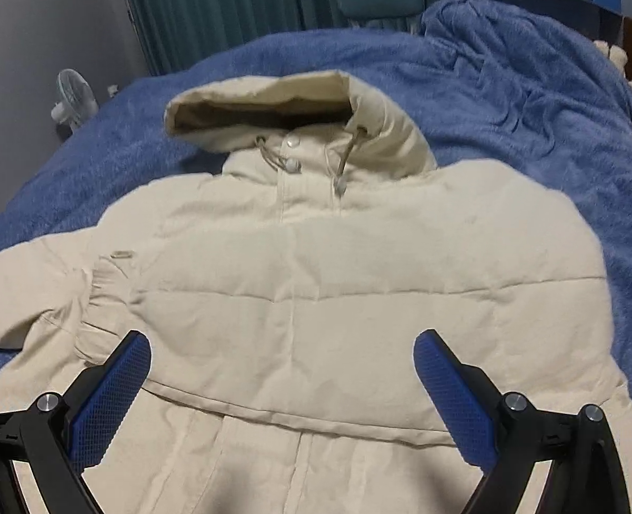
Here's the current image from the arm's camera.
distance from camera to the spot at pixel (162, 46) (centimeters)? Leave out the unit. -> 180.1
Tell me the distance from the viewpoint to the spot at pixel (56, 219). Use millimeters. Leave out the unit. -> 405
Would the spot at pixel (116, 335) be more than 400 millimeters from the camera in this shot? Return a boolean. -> False
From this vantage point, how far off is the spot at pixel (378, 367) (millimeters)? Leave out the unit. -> 182
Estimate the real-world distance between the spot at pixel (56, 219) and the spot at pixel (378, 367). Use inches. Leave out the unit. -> 20.7
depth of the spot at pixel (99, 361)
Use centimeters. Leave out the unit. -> 21.1
